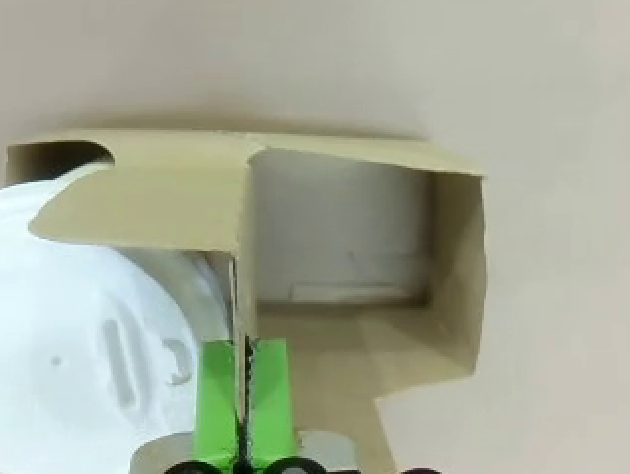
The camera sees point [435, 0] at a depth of 33.1 centimeters.
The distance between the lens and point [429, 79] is 33.9 centimeters.
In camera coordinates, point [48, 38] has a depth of 31.8 centimeters.
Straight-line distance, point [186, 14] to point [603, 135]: 21.9 centimeters.
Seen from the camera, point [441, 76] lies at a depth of 33.9 centimeters.
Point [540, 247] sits 36.2 centimeters from the camera.
